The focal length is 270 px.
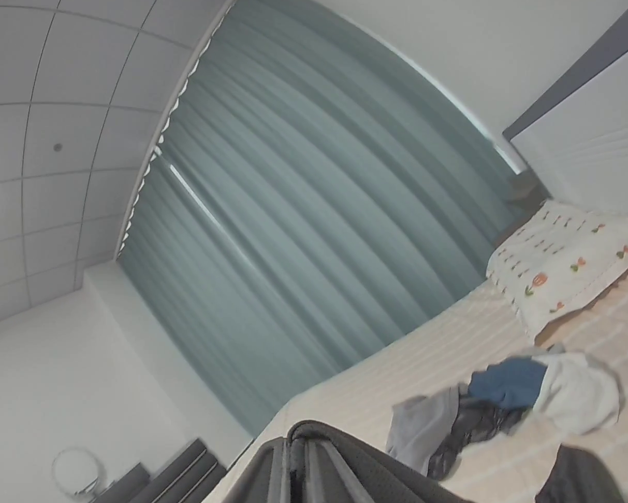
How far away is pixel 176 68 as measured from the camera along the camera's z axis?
1.836m

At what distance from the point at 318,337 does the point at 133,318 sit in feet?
7.297

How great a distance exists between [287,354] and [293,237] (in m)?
0.972

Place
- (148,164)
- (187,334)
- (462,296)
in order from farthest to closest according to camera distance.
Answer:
(187,334), (148,164), (462,296)

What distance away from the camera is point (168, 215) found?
7.738 ft

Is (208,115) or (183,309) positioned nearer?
(208,115)

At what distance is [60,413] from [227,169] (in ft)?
9.511

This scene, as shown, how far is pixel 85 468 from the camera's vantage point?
147.4 centimetres

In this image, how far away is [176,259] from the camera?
7.959ft

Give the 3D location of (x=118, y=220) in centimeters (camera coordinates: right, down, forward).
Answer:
(-214.0, -42.4, 254.5)

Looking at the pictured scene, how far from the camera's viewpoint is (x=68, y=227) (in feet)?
6.565

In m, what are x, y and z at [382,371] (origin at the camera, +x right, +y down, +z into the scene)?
(0.327, 0.543, 1.150)

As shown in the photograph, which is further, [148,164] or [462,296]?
[148,164]

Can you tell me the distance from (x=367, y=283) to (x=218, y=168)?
141.6 centimetres

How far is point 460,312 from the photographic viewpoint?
3.561 feet

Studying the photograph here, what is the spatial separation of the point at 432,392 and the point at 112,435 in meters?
3.036

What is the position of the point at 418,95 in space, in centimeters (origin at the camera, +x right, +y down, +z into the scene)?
(59.0, -88.7, 140.0)

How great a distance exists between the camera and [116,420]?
6.558 ft

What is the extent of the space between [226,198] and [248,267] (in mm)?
569

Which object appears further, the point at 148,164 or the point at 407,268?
the point at 148,164

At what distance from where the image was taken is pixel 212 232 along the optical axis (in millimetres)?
2163

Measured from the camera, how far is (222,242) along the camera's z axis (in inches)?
84.10

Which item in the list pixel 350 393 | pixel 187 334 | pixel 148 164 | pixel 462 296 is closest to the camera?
pixel 350 393
